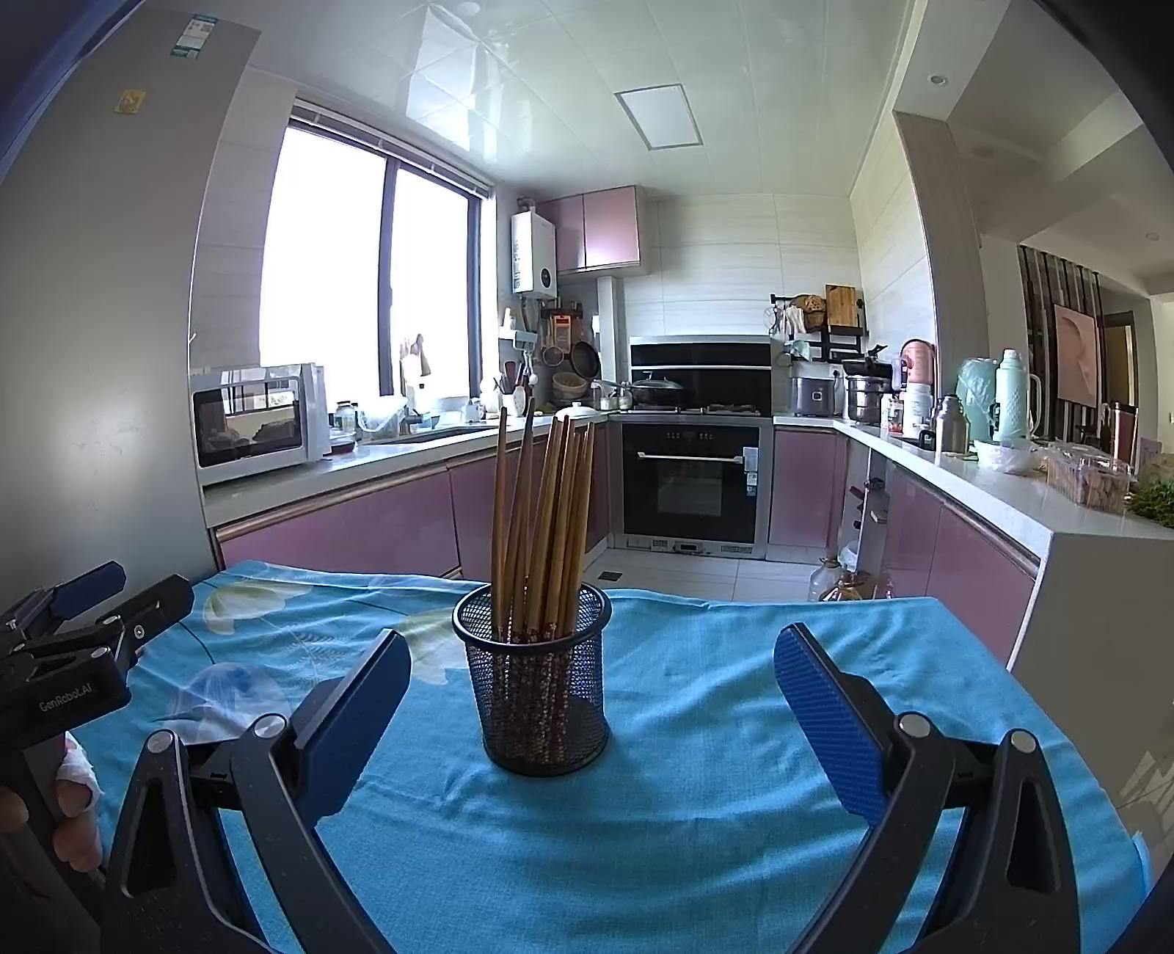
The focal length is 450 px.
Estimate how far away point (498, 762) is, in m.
0.24
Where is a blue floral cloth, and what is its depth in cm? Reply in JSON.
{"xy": [706, 833], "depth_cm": 18.1}
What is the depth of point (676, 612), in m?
0.42
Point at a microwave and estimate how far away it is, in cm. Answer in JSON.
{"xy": [258, 419], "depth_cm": 81.6}
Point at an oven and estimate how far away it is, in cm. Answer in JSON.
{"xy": [695, 488], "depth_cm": 240.1}
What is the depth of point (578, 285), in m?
2.83
